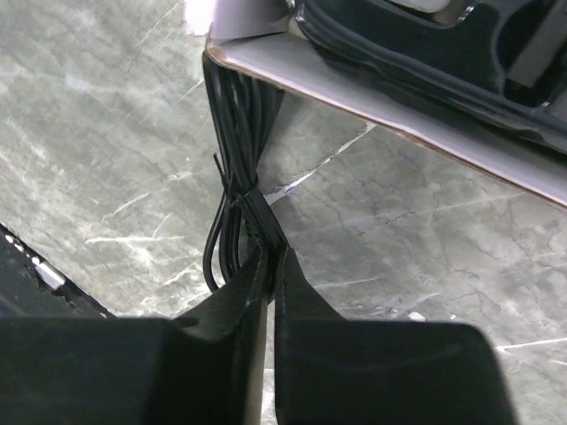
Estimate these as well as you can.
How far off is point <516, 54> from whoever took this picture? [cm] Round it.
Looks like 7 cm.
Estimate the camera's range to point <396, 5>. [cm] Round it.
Maybe 7 cm.
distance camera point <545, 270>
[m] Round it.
Estimated at 0.14 m.
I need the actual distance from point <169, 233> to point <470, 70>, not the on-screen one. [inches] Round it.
It's about 5 in.
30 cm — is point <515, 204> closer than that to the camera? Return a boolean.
True
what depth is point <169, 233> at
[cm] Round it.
I'd say 17 cm.
